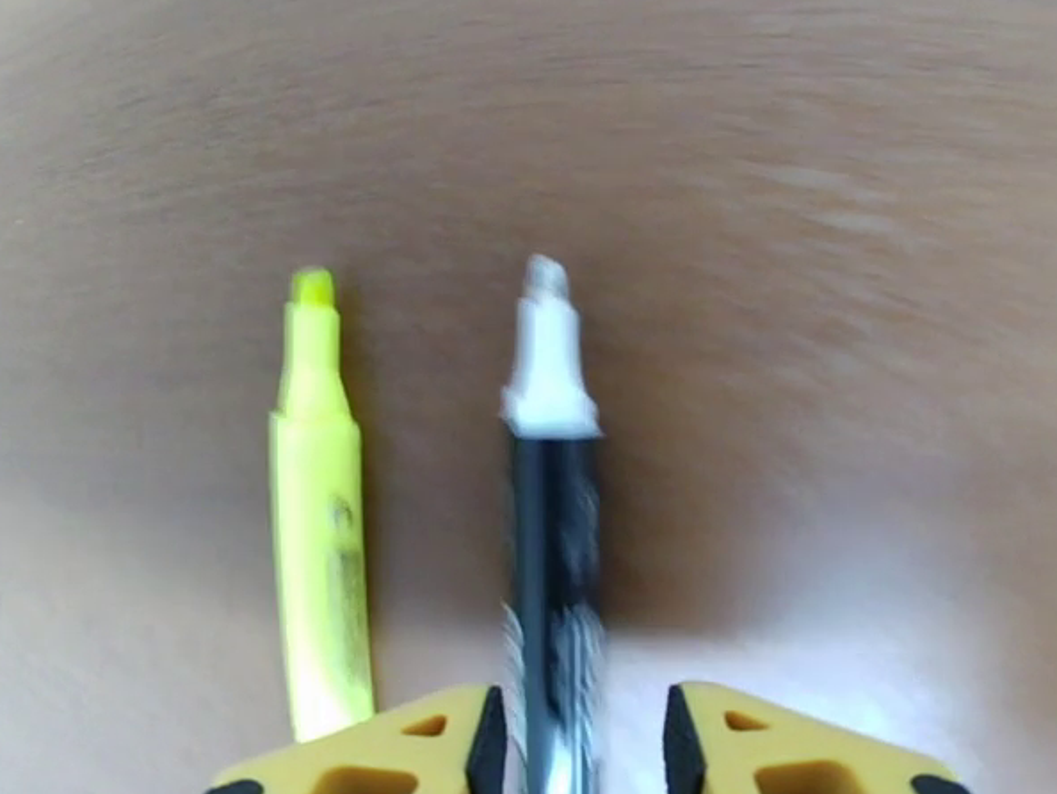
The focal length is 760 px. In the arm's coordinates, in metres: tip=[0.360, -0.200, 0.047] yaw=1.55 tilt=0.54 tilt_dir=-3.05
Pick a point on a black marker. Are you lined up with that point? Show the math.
Black marker: pixel (552, 518)
Going straight down, the gripper lands at: (618, 620)
Offset right in the image ≈ -0.010 m
Offset up in the image ≈ 0.021 m
Image right, in the arm's axes = (cos(yaw), sin(yaw)) = (cos(1.55), sin(1.55)) = (0.021, 1.000)
Image up, in the arm's axes = (-sin(yaw), cos(yaw)) = (-1.000, 0.021)
Move = offset right · image right + offset up · image up = -0.010 · (0.021, 1.000) + 0.021 · (-1.000, 0.021) = (-0.021, -0.010) m
Goal = tip + move = (0.360, -0.200) + (-0.021, -0.010) = (0.339, -0.210) m
Length of the move = √((-0.021)² + (-0.010)²) = 0.023 m
Lined up (within 0.02 m)? 0.023 ≥ 0.02, so no
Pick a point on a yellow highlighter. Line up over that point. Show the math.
Yellow highlighter: pixel (317, 518)
Going straight down, the gripper lands at: (618, 620)
Offset right in the image ≈ -0.049 m
Offset up in the image ≈ 0.019 m
Image right, in the arm's axes = (cos(yaw), sin(yaw)) = (cos(1.55), sin(1.55)) = (0.021, 1.000)
Image up, in the arm's axes = (-sin(yaw), cos(yaw)) = (-1.000, 0.021)
Move = offset right · image right + offset up · image up = -0.049 · (0.021, 1.000) + 0.019 · (-1.000, 0.021) = (-0.020, -0.049) m
Goal = tip + move = (0.360, -0.200) + (-0.020, -0.049) = (0.340, -0.249) m
Length of the move = √((-0.020)² + (-0.049)²) = 0.053 m
Lined up to begin with (within 0.02 m)? 0.053 ≥ 0.02, so no
